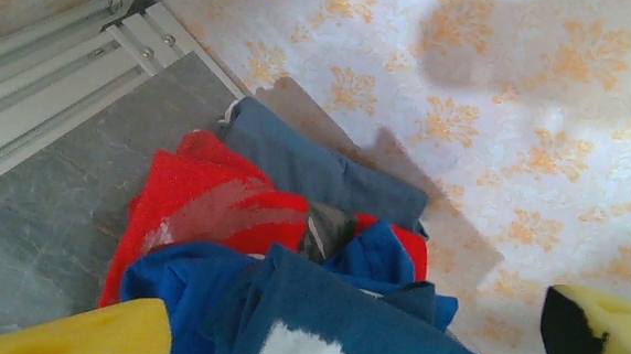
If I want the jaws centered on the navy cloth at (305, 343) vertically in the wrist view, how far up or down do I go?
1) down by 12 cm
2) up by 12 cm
1
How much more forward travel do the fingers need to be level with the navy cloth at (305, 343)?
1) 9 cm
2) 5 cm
1
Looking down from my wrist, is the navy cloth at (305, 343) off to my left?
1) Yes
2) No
1
